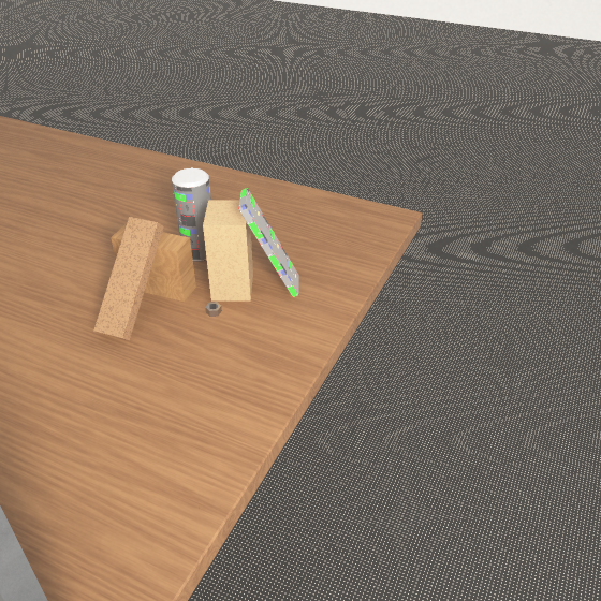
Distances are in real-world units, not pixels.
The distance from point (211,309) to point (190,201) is 6.4 in.
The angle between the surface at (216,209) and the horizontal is 0 degrees.
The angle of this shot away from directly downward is 51 degrees.
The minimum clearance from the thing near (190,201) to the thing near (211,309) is 4.4 in.
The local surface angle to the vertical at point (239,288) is 0 degrees.
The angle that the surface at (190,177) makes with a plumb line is 89 degrees.
